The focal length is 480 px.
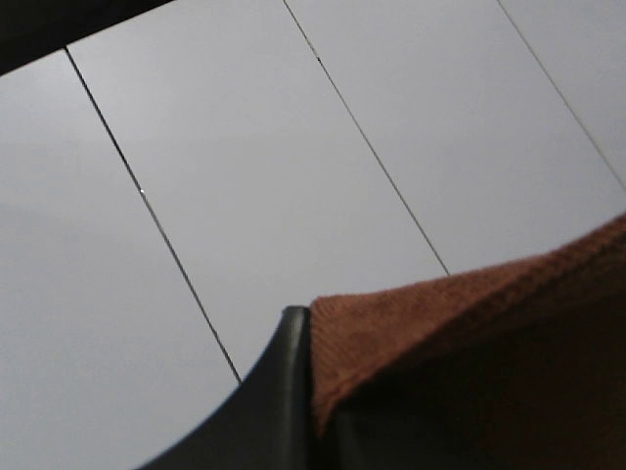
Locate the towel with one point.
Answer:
[469, 323]

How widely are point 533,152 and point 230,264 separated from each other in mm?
531

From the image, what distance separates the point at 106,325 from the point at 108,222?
0.437 ft

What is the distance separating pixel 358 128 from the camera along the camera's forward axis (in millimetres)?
753

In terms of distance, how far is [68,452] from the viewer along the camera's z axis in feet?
1.92

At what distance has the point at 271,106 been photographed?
729mm

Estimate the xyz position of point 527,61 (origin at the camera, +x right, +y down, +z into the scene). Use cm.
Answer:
(37.5, -26.4, 84.4)

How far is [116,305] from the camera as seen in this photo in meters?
0.63

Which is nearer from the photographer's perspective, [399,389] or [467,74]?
[399,389]

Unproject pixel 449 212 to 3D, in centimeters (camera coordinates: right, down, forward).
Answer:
(21.7, -0.1, 75.9)

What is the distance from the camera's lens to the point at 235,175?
696 millimetres

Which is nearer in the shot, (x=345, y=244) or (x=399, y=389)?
(x=399, y=389)

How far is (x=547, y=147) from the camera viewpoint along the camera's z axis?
0.82 m

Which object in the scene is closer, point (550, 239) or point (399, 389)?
point (399, 389)

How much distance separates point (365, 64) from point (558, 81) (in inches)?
13.80

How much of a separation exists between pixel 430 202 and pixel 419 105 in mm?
161

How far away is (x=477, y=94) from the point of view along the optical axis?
2.659 feet

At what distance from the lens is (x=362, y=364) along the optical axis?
0.09 metres
